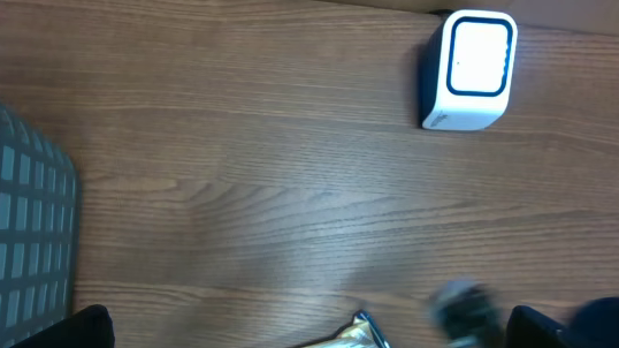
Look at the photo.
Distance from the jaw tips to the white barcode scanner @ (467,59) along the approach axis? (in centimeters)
Still 37.1cm.
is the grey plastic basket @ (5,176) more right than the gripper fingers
no
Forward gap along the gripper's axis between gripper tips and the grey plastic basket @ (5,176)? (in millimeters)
Approx. 176mm.
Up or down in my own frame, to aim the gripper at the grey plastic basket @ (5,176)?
Go down.
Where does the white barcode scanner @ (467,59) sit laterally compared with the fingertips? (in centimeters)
Maybe 18.5cm to the right.
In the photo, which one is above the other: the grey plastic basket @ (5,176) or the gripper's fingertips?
In the photo, the grey plastic basket @ (5,176) is above the gripper's fingertips.
